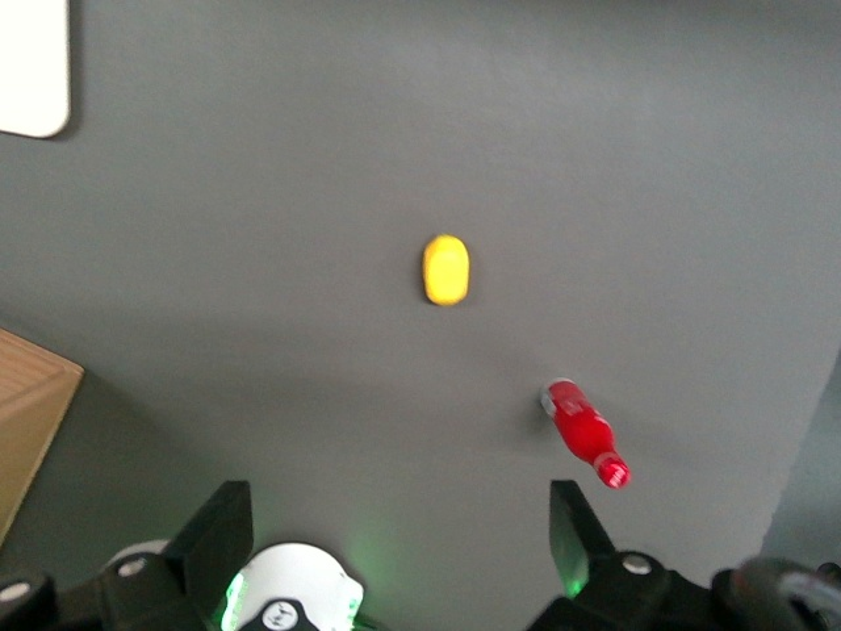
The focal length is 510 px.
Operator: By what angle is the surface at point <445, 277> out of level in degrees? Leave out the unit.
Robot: 5
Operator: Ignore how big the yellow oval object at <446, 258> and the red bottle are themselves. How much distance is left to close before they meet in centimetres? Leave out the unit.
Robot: 16
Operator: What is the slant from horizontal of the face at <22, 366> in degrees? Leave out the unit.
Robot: 90
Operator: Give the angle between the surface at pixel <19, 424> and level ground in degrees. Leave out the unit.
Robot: 89
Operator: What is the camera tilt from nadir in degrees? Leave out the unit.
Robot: 16
